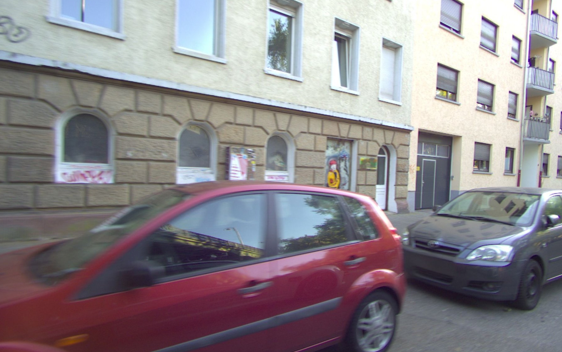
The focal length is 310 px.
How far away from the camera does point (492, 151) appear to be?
15.0 meters

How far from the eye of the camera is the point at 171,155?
6708 millimetres

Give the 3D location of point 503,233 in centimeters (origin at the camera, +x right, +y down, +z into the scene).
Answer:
(279, 68, 380)

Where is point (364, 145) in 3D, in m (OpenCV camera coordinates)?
(2.74, -0.95, 10.06)

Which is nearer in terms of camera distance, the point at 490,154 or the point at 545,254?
the point at 545,254

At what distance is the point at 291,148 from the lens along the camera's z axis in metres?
8.54

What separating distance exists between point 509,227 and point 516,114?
53.3ft

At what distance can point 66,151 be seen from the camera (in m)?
5.96

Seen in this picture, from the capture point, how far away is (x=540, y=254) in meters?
4.00

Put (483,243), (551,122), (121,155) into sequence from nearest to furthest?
(483,243) → (121,155) → (551,122)

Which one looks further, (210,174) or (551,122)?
(551,122)

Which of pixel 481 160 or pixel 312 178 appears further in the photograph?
pixel 481 160

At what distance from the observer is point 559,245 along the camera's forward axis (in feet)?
14.3

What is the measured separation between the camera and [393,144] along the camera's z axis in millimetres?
10870

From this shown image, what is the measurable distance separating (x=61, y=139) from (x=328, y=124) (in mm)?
6518

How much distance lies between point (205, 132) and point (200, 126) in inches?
7.2

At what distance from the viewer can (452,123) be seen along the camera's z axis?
12.9 m

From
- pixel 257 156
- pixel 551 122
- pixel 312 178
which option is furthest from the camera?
pixel 551 122

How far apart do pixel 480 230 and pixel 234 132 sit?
5441 millimetres

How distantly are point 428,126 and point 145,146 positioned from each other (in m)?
10.3

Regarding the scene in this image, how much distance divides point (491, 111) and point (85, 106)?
53.8 feet

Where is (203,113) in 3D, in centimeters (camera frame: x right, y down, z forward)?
(-178, -138, 710)

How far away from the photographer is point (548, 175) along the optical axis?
1939cm
